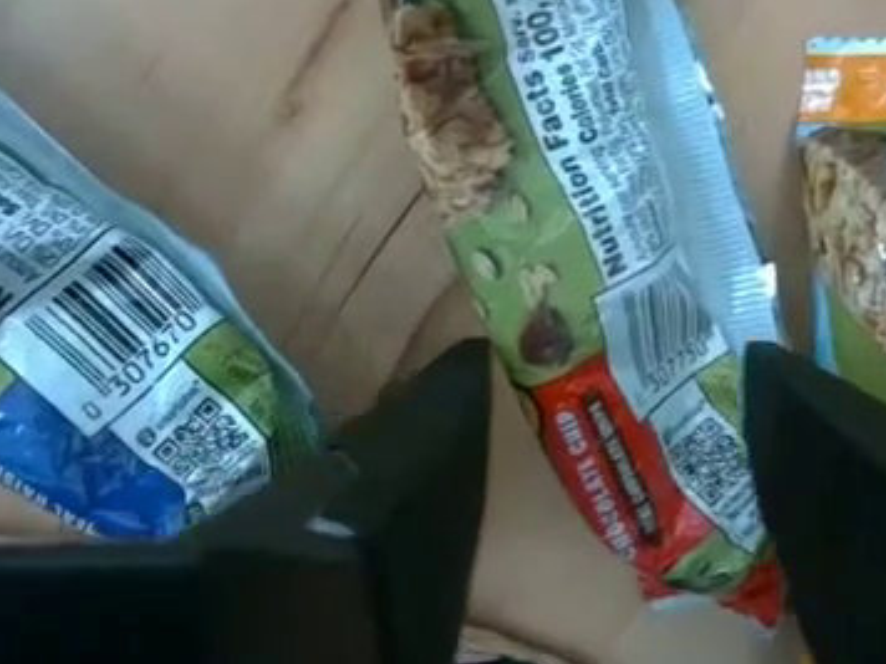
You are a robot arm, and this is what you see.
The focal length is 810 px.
(1) If the image were rotated by four quarter turns, would the green-and-red granola bar sit on the right or left?
Solution: right
(2) Suppose two grippers wait at opposite side edges of the image. Which one, right or left, has the shorter reach to the green-and-red granola bar?
Solution: right
